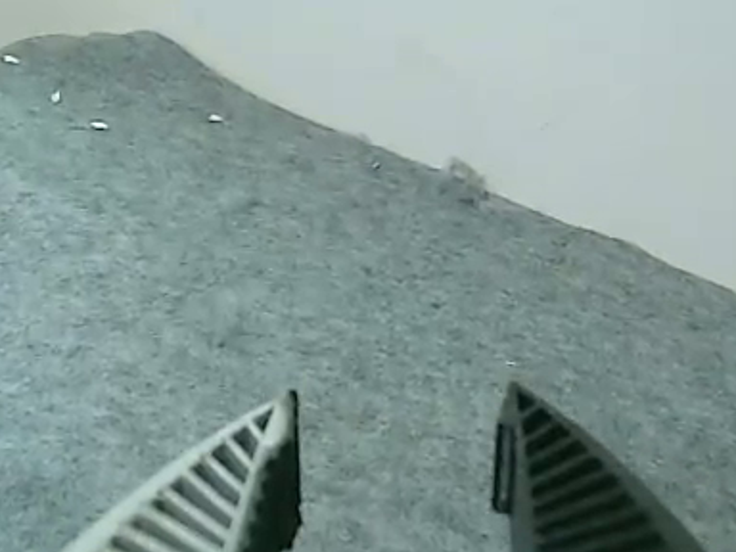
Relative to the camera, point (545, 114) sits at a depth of 47.9 centimeters.
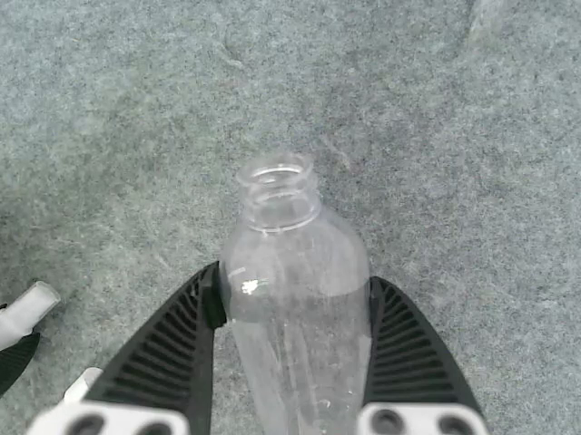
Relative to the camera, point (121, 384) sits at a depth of 8.5 centimeters.
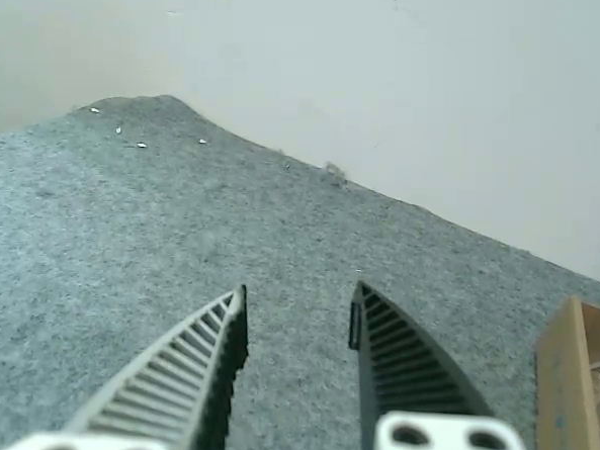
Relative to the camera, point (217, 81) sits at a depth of 53.4 centimeters.
